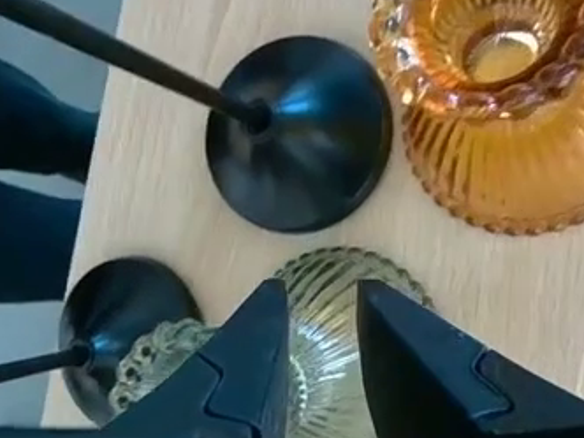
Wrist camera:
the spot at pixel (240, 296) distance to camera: 21 centimeters
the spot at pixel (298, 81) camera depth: 18 centimeters
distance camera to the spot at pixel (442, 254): 18 centimeters
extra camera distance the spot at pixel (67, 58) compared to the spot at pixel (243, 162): 144 centimeters
